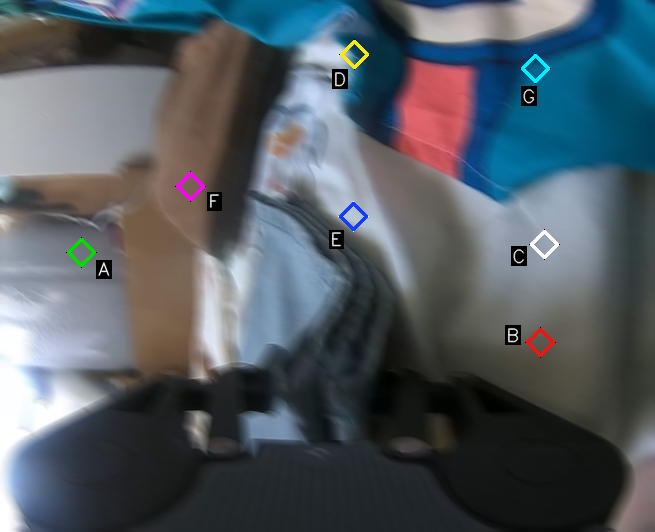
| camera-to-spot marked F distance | 12.7 in |
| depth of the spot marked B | 3.1 in |
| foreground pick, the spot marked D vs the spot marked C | the spot marked C |
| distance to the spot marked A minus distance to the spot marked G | 26.6 in |
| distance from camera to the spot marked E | 6.6 in |
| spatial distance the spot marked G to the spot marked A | 41.1 in |
